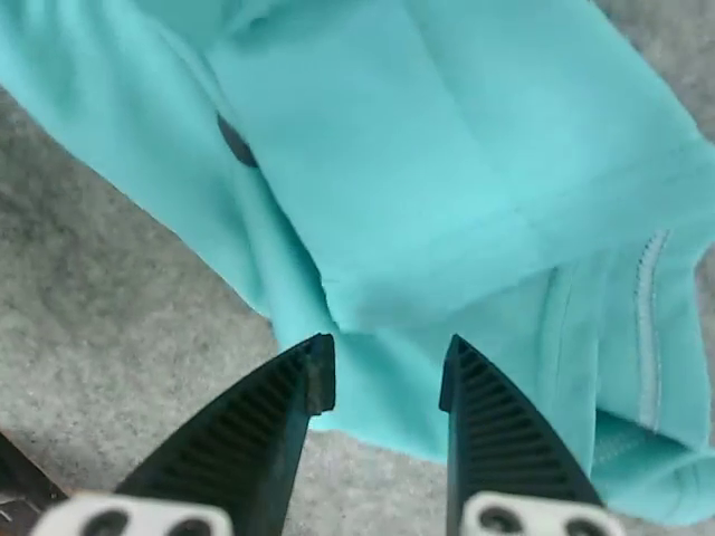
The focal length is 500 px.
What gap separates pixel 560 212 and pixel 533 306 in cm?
3.3

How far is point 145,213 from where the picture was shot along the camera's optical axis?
0.158 meters

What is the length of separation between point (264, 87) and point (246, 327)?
8.3 cm

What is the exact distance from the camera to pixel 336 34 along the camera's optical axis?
0.127 m

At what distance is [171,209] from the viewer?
0.143 metres

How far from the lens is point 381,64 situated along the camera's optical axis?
13.0cm

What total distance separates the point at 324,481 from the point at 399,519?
4.0 centimetres

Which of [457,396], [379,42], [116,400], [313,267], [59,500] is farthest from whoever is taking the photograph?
[59,500]

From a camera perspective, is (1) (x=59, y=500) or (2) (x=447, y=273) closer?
(2) (x=447, y=273)

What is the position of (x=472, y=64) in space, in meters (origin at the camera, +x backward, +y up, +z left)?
(-0.131, 0.053, -0.027)

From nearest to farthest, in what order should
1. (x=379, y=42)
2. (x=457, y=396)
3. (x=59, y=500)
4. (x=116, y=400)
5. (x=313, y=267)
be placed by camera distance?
(x=457, y=396)
(x=379, y=42)
(x=313, y=267)
(x=116, y=400)
(x=59, y=500)

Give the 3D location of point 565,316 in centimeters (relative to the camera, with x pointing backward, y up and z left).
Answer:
(-15.8, -1.5, -6.2)

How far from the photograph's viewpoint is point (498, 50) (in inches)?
5.09

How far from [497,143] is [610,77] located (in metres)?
0.032

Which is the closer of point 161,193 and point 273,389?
point 273,389

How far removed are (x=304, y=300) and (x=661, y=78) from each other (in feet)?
0.375

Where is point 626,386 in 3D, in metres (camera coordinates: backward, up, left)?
(-0.165, -0.039, -0.084)

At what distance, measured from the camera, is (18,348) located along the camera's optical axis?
18.4 cm

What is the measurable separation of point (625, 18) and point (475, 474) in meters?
0.117

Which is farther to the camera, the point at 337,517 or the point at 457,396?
the point at 337,517

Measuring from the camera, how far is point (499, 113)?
0.135 m

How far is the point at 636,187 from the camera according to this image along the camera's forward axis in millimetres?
139

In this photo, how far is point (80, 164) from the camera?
0.151 m
